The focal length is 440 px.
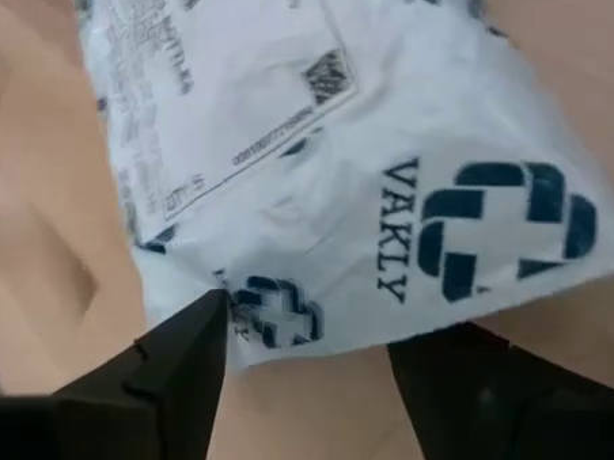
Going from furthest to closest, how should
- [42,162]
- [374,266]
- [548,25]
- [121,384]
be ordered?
[42,162], [548,25], [374,266], [121,384]

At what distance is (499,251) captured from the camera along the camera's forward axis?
72mm

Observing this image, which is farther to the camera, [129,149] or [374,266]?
[129,149]

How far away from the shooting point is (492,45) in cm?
7.6

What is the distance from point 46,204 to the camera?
0.20 meters

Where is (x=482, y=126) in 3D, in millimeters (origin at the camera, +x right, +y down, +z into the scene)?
(27, -16, 72)

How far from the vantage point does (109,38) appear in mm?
128

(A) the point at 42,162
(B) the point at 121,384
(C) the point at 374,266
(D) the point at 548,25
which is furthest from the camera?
(A) the point at 42,162

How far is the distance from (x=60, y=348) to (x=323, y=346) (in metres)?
0.15

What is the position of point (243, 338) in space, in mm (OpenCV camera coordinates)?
(-16, 27, 107)

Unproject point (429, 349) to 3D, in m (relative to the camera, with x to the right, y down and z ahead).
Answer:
(0.022, 0.022, 0.082)

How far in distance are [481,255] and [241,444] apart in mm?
108

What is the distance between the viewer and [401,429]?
12.2cm

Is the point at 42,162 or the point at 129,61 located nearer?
the point at 129,61

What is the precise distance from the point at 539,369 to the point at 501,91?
0.140ft

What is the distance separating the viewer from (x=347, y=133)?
0.08m

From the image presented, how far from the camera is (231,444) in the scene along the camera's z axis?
0.14 metres

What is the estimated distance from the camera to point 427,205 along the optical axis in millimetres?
76

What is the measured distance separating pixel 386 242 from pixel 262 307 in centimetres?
3.4

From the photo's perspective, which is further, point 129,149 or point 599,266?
point 129,149

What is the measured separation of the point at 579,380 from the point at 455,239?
0.084ft

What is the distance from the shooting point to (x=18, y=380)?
20.0 centimetres

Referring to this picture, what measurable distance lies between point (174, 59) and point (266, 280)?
0.06 metres
